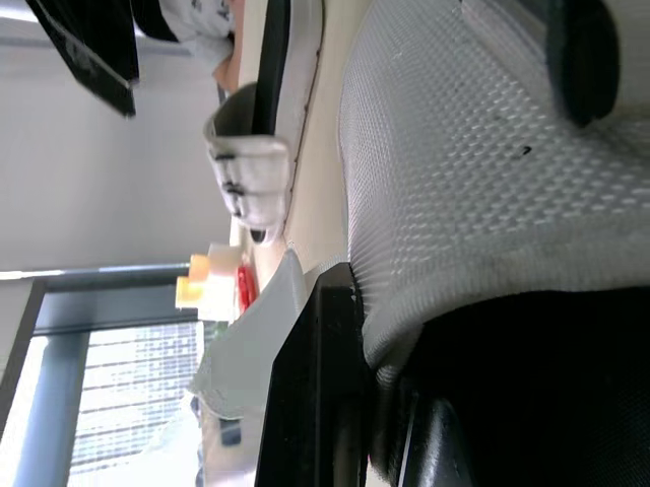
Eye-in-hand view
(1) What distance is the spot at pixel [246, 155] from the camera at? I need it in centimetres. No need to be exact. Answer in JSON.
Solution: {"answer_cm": 33}
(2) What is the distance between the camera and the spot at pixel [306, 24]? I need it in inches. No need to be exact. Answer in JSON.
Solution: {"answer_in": 10}
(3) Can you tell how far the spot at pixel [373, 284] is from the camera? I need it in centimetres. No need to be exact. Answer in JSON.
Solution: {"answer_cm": 7}
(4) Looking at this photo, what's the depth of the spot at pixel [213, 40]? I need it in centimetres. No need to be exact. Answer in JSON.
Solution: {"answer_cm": 99}
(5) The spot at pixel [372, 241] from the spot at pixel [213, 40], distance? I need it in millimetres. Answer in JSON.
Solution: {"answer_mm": 1085}
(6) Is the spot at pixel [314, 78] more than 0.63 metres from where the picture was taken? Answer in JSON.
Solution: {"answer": false}
